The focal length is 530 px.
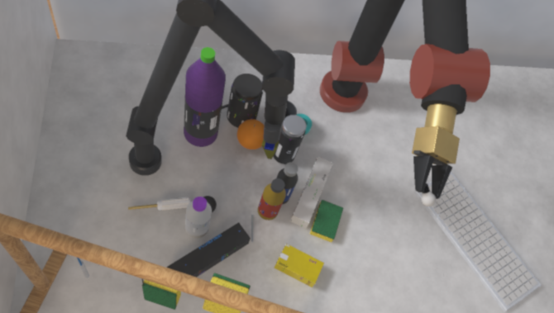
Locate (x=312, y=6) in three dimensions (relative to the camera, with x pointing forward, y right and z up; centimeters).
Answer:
(151.4, 10.3, 43.2)

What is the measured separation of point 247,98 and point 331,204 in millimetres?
329

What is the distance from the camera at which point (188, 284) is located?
0.793 m

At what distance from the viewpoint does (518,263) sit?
131.0 cm

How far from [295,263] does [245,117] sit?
0.390m

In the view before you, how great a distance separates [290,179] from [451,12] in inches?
19.18

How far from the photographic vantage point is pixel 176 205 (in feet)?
4.016

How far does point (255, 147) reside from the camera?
4.341 ft

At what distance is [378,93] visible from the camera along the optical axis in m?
1.528

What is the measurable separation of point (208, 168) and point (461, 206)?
0.660m

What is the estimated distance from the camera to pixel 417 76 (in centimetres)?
100.5

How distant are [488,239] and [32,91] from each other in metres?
1.163

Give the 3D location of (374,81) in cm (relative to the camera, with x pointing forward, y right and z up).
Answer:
(138.0, 25.7, 19.7)

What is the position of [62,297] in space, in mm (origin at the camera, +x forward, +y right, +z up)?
(1100, -451, -297)

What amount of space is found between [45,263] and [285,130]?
602mm

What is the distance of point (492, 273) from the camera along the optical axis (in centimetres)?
128.4

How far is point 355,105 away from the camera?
1449mm

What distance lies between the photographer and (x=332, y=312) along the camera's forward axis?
118.5 cm
